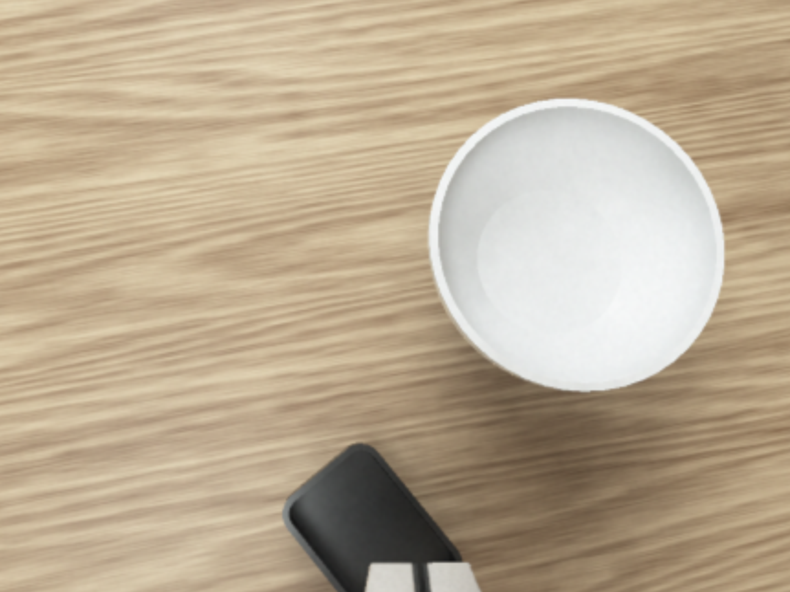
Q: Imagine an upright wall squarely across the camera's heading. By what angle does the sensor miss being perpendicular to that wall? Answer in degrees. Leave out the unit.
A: 13
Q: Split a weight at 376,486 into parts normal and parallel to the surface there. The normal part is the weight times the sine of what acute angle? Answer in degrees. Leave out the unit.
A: 90
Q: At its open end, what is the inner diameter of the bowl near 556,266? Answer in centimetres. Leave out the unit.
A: 13
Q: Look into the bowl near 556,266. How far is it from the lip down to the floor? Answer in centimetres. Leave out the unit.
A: 4
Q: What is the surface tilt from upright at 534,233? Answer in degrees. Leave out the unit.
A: 90
